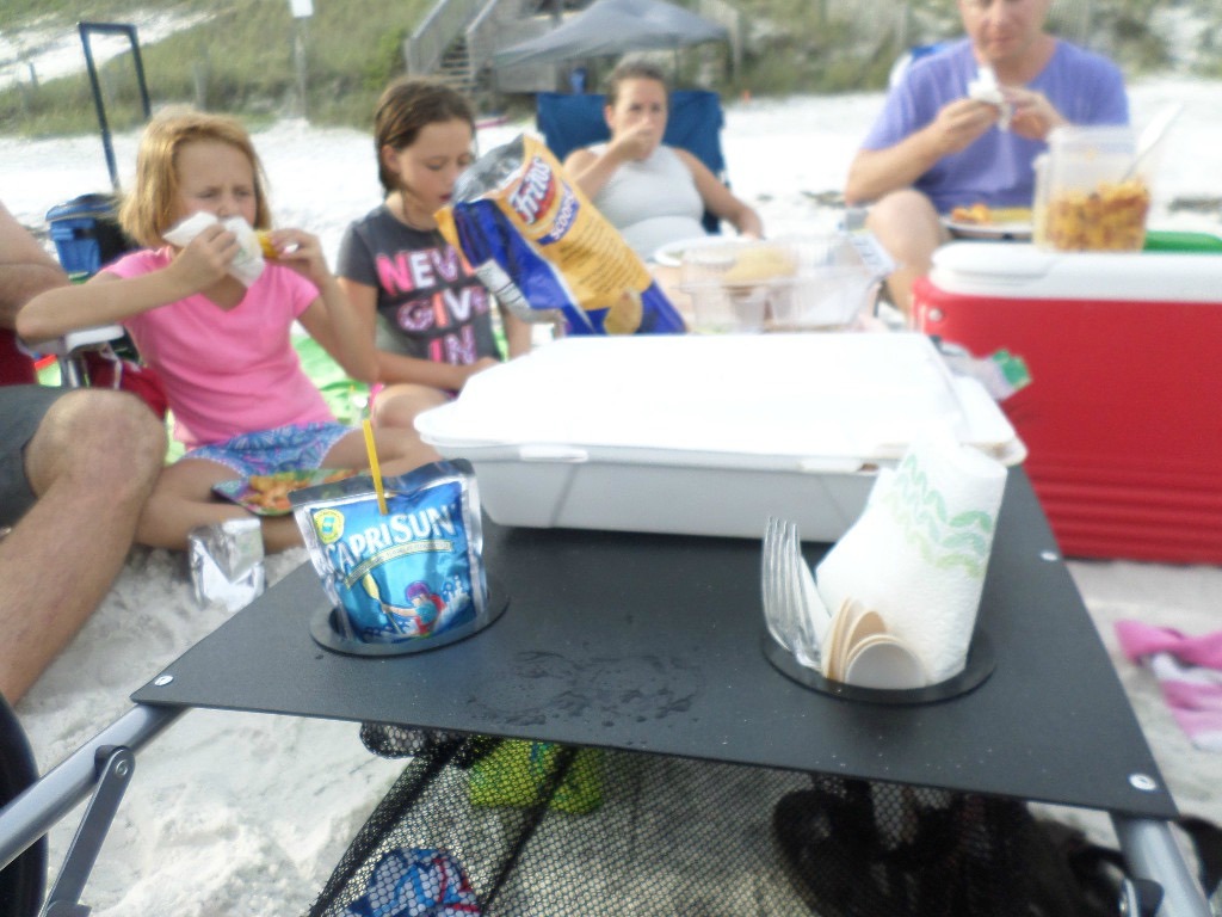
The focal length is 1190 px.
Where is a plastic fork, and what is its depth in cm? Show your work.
Position in the image: (791, 595)
Edge pixels: (772, 516), (808, 668)
Size in pixels = sqrt((808 - 772)^2 + (668 - 516)^2) = 156 px
Actual size: about 8.4 cm
Depth = focal length * actual size / size in pixels = 1190 * 8.4 / 156 = 64.1 cm
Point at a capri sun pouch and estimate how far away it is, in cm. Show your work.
Position in the image: (397, 561)
Edge pixels: (332, 482), (463, 634)
Size in pixels = sqrt((463 - 332)^2 + (634 - 482)^2) = 201 px
Actual size: about 11.2 cm
Depth = focal length * actual size / size in pixels = 1190 * 11.2 / 201 = 66.3 cm
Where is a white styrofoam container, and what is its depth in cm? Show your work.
Position in the image: (704, 430)
Edge pixels: (425, 441), (1003, 416)
Size in pixels = sqrt((1003 - 425)^2 + (441 - 416)^2) = 579 px
Actual size: about 36.6 cm
Depth = focal length * actual size / size in pixels = 1190 * 36.6 / 579 = 75.2 cm
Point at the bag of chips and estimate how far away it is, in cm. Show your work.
Position in the image: (551, 247)
Edge pixels: (463, 173), (664, 333)
Size in pixels = sqrt((664 - 463)^2 + (333 - 173)^2) = 257 px
Actual size: about 22.1 cm
Depth = focal length * actual size / size in pixels = 1190 * 22.1 / 257 = 102.3 cm
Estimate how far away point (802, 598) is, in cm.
63.7
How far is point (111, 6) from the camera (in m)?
1.625
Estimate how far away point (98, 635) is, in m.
1.250
